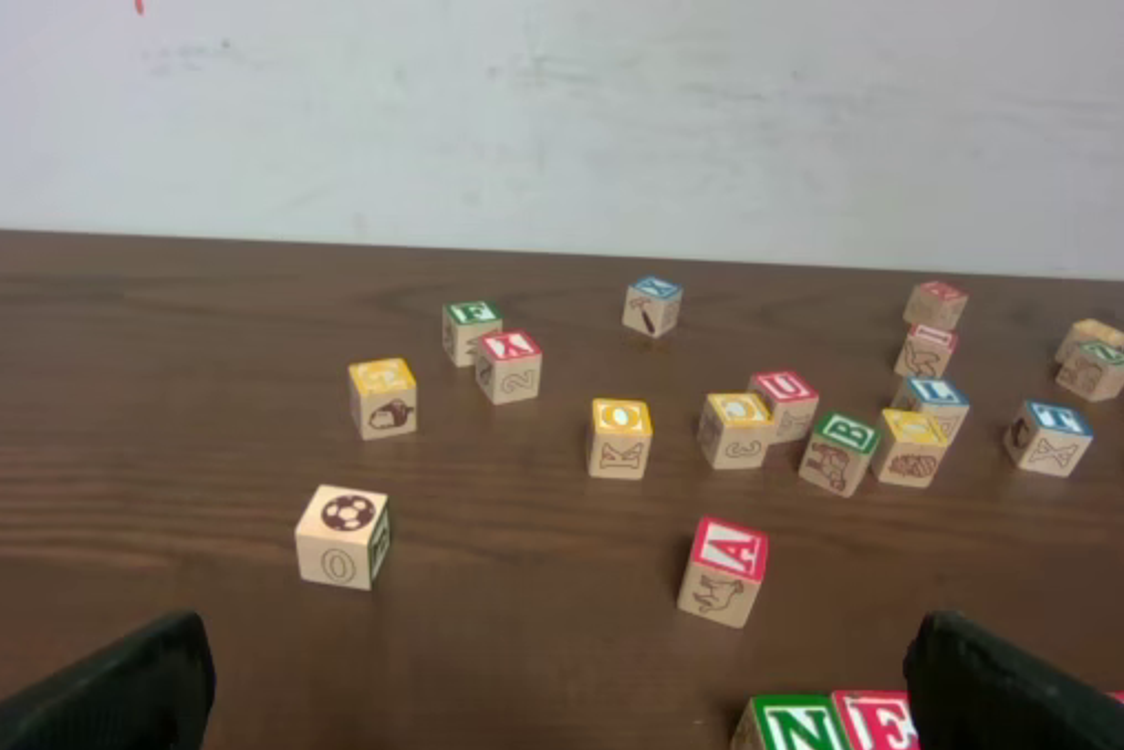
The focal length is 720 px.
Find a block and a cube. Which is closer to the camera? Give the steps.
Block: at (344, 527), depth ~ 28.8 cm
Cube: at (383, 383), depth ~ 37.4 cm
Compare the depths: 28.8 < 37.4
Answer: block
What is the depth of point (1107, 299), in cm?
65.9
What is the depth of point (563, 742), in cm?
25.5
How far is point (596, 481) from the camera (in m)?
0.375
